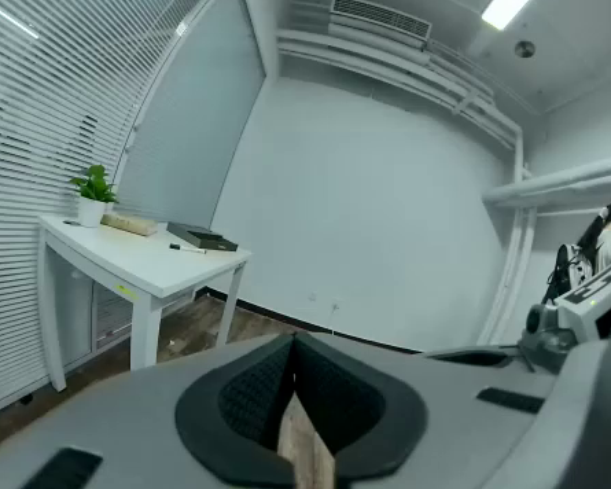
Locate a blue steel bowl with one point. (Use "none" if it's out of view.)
none
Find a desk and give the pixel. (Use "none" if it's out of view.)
[139, 261]
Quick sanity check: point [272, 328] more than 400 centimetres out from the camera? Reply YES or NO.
NO.
